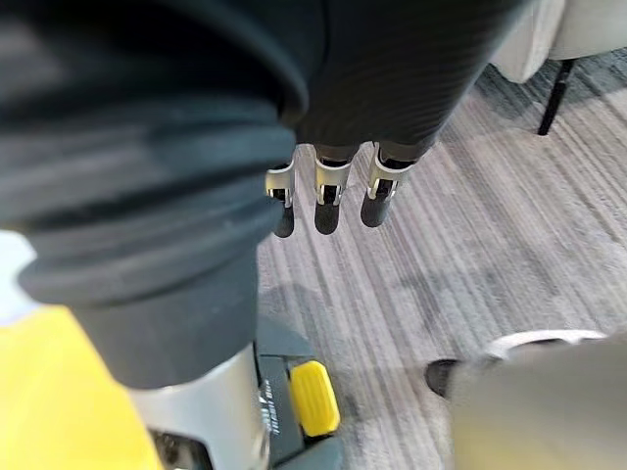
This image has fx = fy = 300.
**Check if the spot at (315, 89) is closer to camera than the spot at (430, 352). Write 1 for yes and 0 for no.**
1

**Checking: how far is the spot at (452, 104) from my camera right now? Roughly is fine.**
~7 cm.

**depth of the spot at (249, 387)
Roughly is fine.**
~8 cm.

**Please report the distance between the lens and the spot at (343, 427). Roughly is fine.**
~55 cm.

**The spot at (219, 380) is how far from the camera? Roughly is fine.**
~7 cm.

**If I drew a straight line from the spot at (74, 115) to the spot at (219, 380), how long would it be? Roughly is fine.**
~6 cm.

